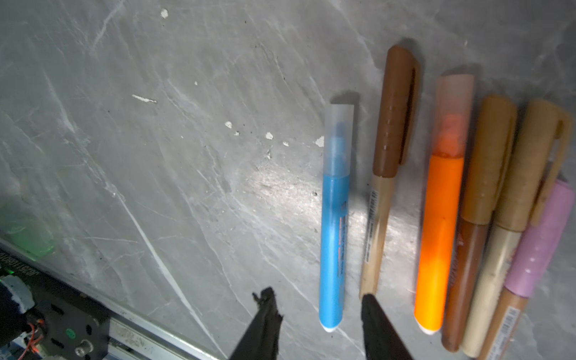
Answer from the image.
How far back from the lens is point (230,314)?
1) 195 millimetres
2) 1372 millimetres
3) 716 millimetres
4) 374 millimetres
1
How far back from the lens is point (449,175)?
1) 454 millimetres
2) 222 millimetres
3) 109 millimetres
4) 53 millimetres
3
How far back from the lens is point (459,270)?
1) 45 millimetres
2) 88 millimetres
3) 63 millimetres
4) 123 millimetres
4
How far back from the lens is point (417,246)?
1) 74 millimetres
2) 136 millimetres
2
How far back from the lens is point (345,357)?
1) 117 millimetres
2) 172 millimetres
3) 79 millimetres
2
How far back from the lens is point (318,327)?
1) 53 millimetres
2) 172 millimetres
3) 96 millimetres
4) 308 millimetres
2
